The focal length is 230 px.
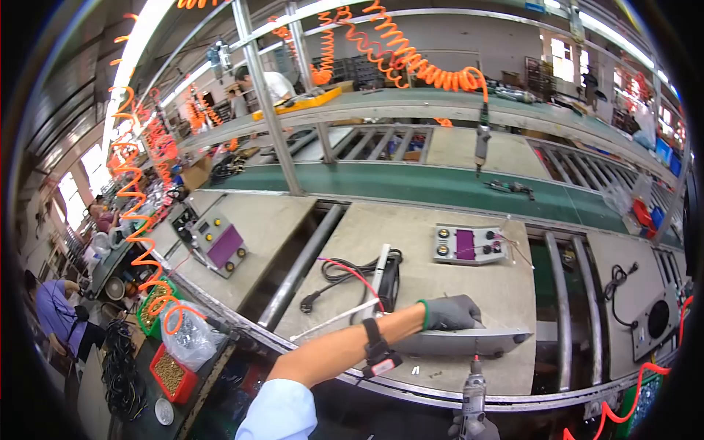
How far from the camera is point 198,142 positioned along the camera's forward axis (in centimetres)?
118.9

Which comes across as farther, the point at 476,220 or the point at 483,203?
the point at 483,203

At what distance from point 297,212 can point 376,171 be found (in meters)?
0.467

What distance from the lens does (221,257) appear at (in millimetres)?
695

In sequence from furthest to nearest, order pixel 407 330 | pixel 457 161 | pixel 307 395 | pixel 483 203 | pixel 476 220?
pixel 457 161, pixel 483 203, pixel 476 220, pixel 407 330, pixel 307 395

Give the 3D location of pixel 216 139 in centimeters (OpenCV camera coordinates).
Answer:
(-83.4, -50.3, 107.1)

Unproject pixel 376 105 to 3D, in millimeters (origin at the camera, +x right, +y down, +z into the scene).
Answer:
(59, -386, 655)

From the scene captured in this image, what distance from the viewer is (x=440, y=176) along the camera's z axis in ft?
3.311

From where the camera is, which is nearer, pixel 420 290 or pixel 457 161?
pixel 420 290

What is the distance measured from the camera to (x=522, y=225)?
2.244 feet

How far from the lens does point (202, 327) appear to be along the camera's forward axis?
511 millimetres

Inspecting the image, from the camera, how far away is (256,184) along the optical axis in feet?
4.205

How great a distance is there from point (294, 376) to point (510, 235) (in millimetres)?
748

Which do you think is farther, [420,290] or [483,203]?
[483,203]

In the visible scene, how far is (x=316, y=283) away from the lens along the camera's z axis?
663 mm

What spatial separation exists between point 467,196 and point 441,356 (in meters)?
0.665

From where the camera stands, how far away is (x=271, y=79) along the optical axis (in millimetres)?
1664

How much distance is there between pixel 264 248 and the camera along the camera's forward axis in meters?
0.823

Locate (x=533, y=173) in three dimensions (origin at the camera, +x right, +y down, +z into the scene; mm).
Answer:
(953, -276, 928)

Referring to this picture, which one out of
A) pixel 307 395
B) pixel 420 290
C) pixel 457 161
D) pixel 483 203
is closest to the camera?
pixel 307 395

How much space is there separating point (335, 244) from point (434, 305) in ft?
1.571

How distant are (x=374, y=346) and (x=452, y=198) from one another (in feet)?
2.474

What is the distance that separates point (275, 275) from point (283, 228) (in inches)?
9.91
